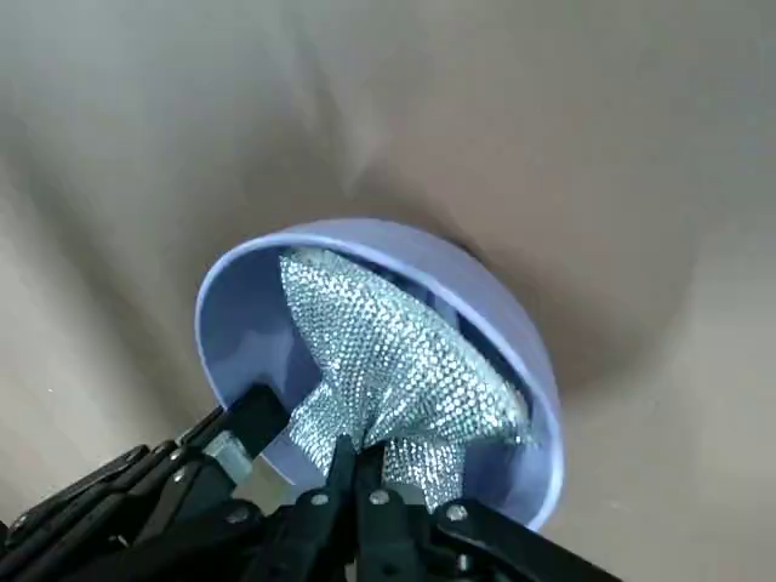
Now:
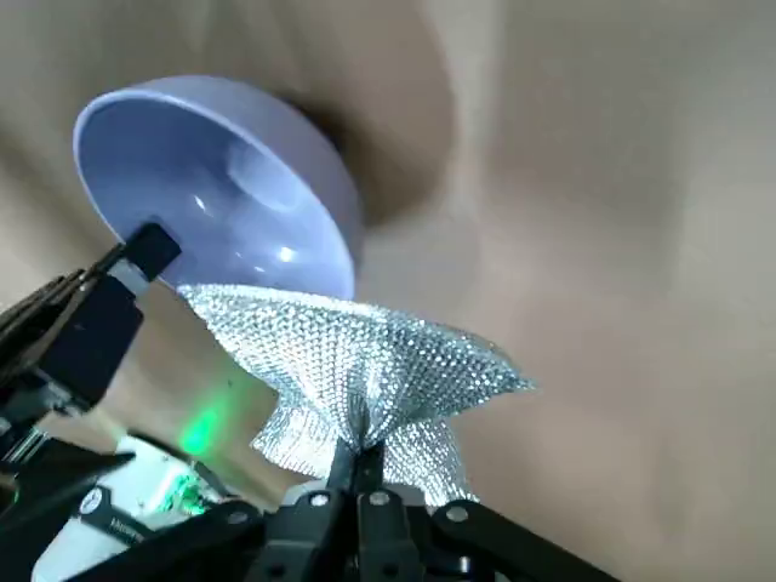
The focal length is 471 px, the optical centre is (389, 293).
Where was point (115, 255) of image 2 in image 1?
[215, 426]
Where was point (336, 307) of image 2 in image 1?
moved
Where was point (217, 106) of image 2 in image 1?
[401, 252]
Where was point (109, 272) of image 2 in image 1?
[206, 448]
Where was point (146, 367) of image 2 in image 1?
hidden
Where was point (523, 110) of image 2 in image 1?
out of view
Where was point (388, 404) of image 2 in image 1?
moved
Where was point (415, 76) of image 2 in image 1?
[643, 223]
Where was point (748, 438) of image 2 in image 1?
out of view
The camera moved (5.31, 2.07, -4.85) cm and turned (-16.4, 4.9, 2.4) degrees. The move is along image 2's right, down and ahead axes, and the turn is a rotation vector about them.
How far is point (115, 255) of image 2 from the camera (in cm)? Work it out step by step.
Same point in image 1: (215, 426)
Lens distortion: small
Corrected for the turn = (215, 426) rotated by (16.4, -4.9, -2.4) degrees = (179, 298)
Disparity in x = 179 − 115 = 64 px
Pixels from centre = 179 − 389 = -210 px
Depth = (focal length × move right − pixels from centre × move ahead) ÷ disparity = (471 × 5.31 − (-210) × (-4.85)) ÷ 64 = (2501.01 − 1018.5) ÷ 64 = 1482.51 ÷ 64 = 23.2 cm
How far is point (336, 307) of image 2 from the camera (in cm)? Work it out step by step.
Same point in image 1: it moved, so can't triangulate
Depth by eye ≈ 12.8 cm
